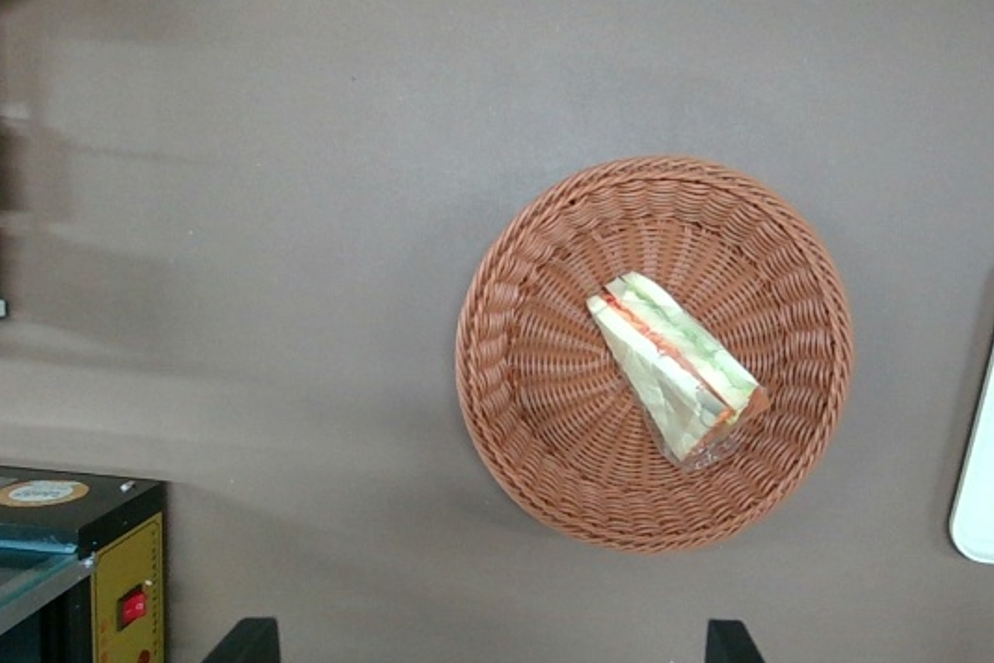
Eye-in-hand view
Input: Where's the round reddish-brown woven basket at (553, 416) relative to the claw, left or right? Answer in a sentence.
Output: Relative to the end effector, the round reddish-brown woven basket falls on the right.
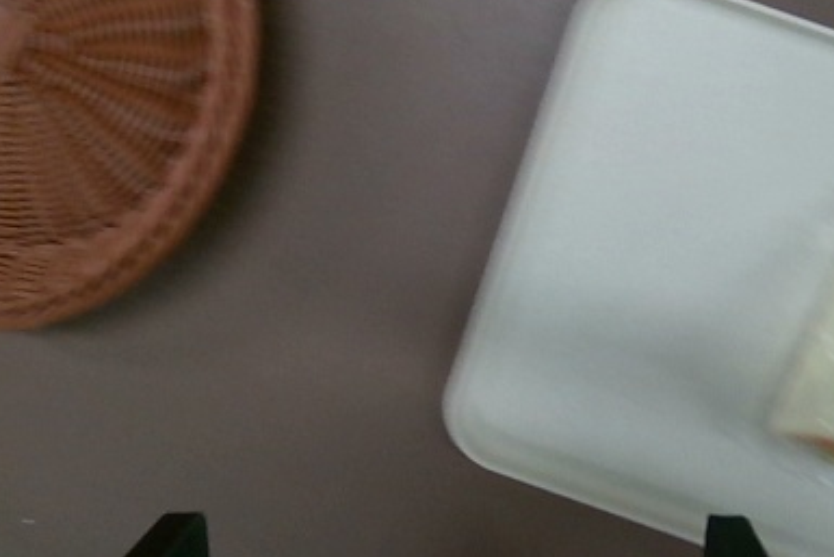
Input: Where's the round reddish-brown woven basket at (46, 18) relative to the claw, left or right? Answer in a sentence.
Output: Relative to the end effector, the round reddish-brown woven basket falls on the left.
